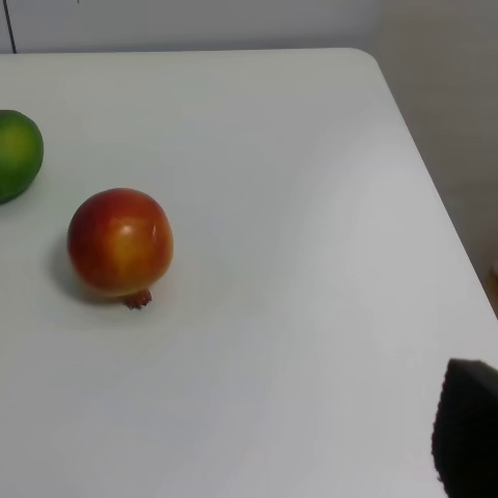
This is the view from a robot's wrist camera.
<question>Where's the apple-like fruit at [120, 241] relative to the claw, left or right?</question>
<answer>Left.</answer>
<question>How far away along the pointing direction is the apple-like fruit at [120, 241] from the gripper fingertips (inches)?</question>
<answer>11.8 in.</answer>
